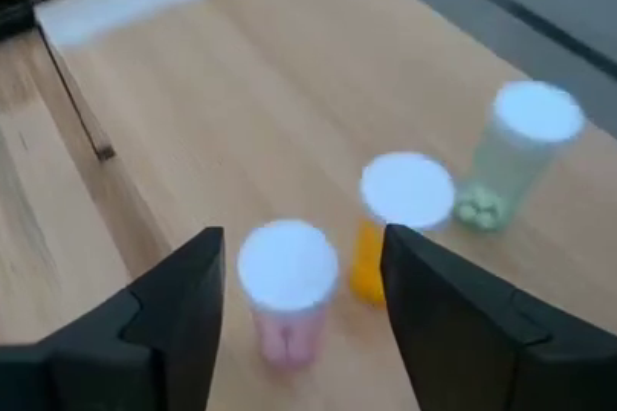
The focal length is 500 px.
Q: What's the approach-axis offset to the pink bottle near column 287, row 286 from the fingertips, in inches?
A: about 0.4 inches
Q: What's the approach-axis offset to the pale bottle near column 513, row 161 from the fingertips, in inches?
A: about 2.4 inches
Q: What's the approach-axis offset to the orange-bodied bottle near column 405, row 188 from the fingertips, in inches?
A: about 1.4 inches
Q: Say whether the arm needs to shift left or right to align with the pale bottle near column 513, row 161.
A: right
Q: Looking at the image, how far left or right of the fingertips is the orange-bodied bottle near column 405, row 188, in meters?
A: 0.032 meters to the right
